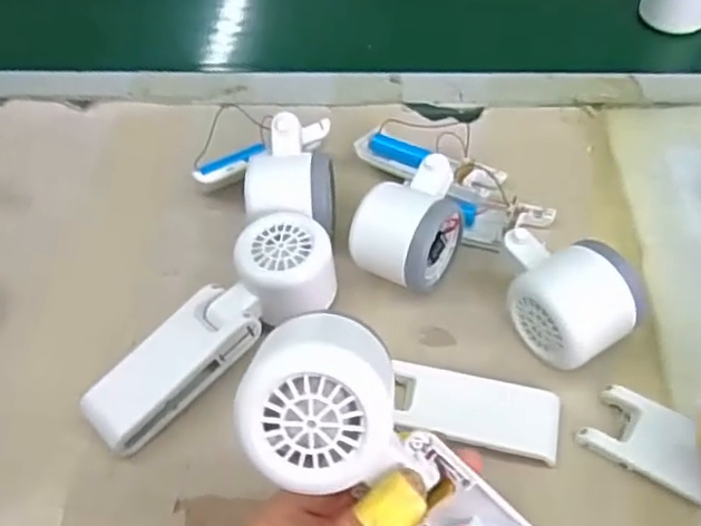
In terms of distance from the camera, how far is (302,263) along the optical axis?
0.405 meters

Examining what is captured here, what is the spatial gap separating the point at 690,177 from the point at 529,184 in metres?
0.106

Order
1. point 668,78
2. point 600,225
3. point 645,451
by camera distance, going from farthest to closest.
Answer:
1. point 668,78
2. point 600,225
3. point 645,451

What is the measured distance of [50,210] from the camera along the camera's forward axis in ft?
1.644

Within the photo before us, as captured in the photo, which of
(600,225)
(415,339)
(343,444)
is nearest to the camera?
(343,444)

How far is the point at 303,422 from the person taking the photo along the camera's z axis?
25.3cm

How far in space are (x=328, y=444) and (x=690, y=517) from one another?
0.697 ft

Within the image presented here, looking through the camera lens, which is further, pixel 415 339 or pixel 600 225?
pixel 600 225

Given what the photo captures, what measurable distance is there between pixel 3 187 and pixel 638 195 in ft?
1.476

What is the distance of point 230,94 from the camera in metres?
0.563

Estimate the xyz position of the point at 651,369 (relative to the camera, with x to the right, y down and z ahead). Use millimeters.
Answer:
(172, 61, 401)

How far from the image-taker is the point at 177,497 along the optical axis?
0.375 metres

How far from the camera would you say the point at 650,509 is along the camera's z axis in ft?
1.174

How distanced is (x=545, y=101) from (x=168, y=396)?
0.351 meters

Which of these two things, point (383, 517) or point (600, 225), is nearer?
point (383, 517)

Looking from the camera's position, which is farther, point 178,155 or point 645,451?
point 178,155

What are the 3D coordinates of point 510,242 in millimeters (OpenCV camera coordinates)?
(93, -12, 409)

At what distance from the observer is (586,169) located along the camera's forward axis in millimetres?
495

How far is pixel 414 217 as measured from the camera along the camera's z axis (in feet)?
1.349

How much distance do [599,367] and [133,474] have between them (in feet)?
0.884

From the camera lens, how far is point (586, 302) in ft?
1.216

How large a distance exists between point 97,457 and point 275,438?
18.4 cm

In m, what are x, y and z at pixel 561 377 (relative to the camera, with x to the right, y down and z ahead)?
(0.120, 0.065, 0.402)
